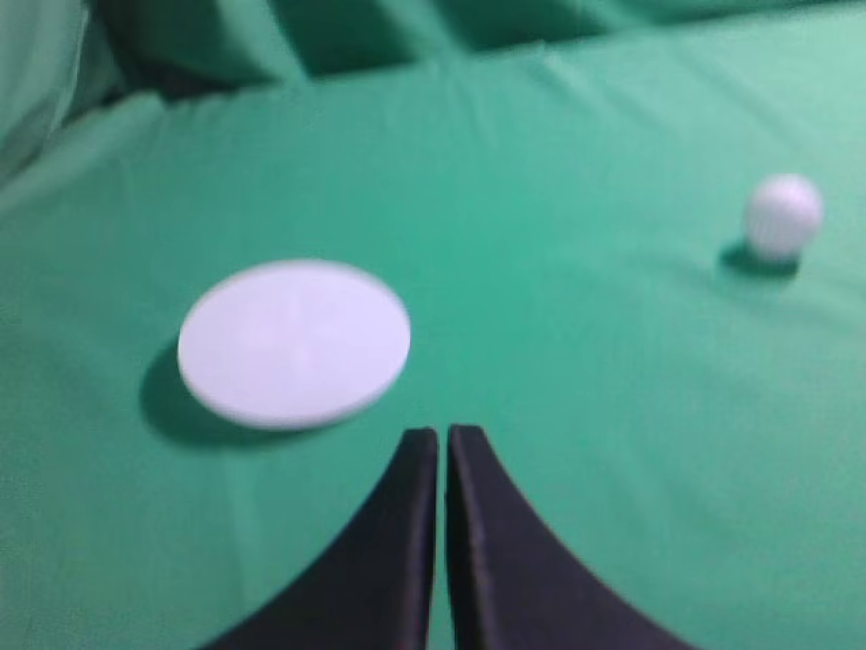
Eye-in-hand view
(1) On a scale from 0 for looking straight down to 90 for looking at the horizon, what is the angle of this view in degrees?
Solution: 50
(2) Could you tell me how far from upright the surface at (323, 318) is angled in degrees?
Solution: 85
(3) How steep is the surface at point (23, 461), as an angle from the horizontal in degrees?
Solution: 0
